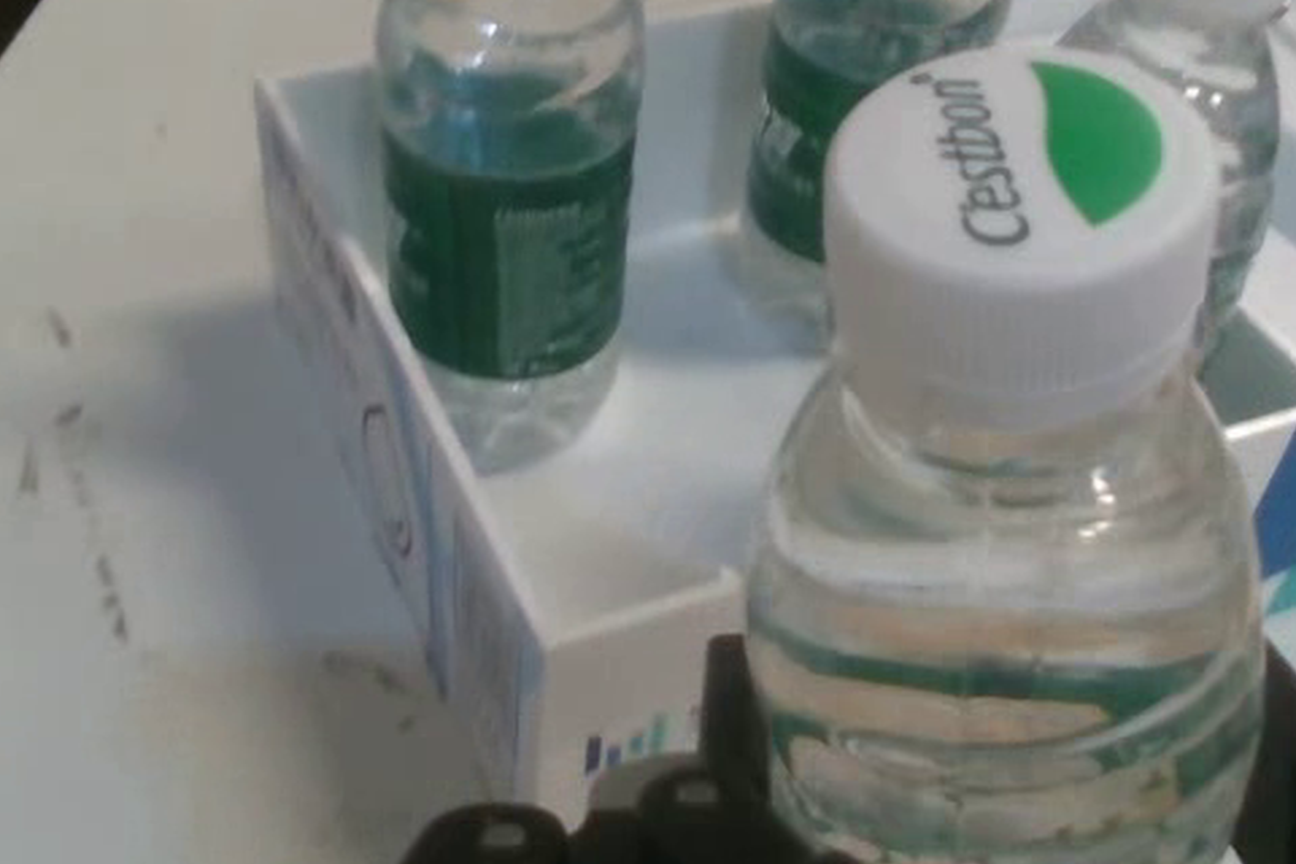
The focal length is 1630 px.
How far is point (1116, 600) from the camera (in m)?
0.145
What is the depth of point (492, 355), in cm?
39.6
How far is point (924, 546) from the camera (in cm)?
14.5
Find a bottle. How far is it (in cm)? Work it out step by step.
Pixel: (508, 36)
Endpoints: (382, 129), (633, 129)
Size in the image = 633 - 382 = 251 px
Real size ~ 5.6 cm
Depth = focal length * real size / size in the image = 1630 * 5.6 / 251 = 36.4 cm
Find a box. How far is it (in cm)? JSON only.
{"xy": [568, 581], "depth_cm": 40.4}
